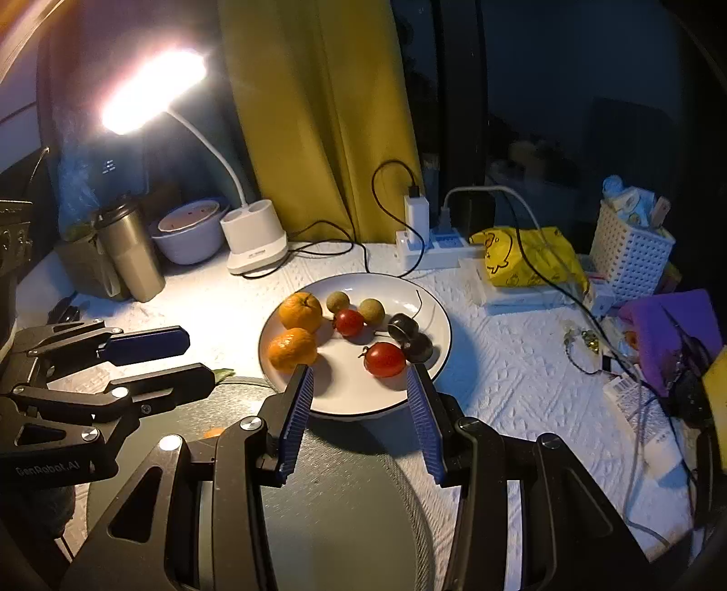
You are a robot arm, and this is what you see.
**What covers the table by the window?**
The table is covered with a white, textured cloth.

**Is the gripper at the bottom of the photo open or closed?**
The gripper is open, with a gap between its two fingers.

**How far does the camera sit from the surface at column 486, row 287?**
Approx. 0.295 m

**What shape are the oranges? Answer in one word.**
Round

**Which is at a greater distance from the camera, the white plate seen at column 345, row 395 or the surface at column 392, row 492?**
The white plate seen at column 345, row 395

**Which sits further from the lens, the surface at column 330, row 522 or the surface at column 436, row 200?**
The surface at column 436, row 200

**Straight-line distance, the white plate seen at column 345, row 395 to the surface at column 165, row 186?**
Approx. 0.538 m

